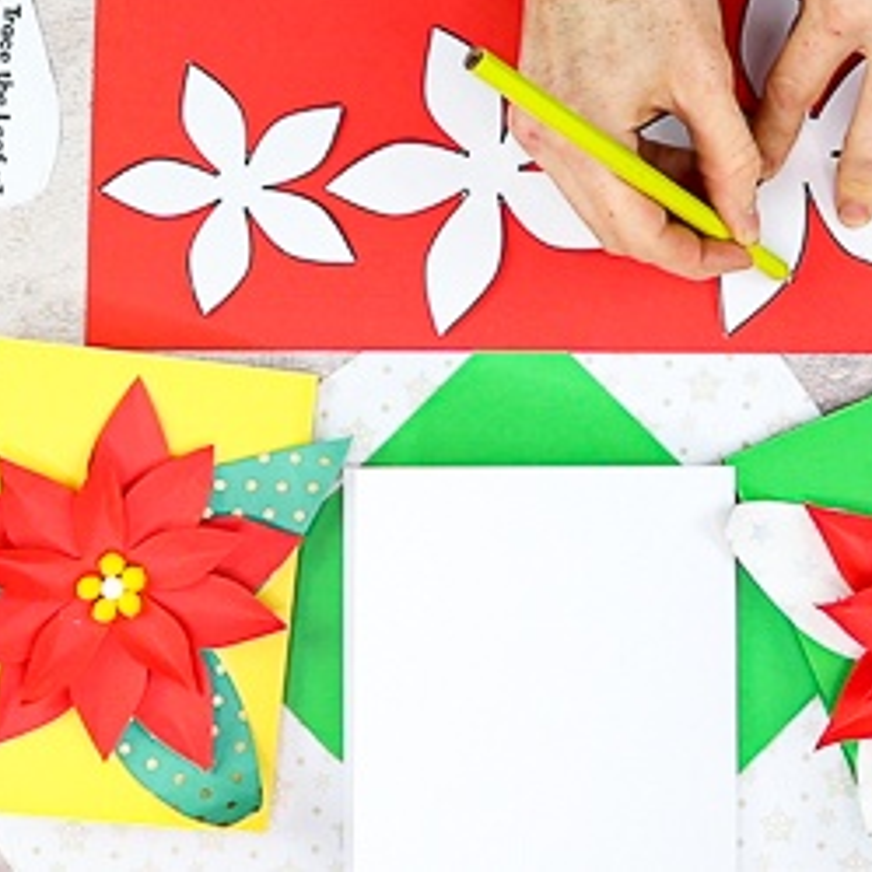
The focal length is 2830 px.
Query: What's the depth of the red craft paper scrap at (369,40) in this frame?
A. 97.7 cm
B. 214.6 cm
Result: A
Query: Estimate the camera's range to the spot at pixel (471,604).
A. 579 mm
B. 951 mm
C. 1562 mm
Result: B
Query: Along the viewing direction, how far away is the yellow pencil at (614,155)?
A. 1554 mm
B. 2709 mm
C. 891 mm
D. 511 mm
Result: C
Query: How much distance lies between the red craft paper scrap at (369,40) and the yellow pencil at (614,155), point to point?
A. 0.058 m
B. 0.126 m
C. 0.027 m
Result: B
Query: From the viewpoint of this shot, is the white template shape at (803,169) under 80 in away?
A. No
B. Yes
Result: B
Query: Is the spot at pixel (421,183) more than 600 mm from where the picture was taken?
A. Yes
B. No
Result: A
